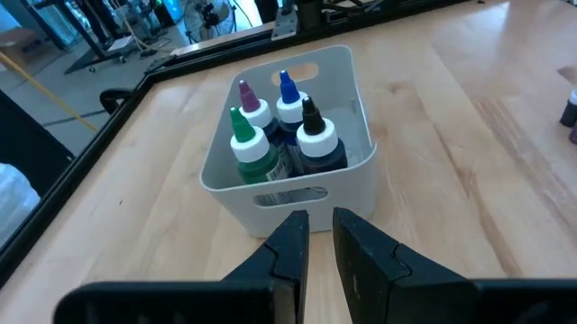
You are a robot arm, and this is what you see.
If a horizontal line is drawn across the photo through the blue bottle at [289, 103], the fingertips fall below it.
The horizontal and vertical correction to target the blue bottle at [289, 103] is 0.5 inches to the left and 0.9 inches up.
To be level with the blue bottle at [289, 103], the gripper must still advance 5.6 inches.
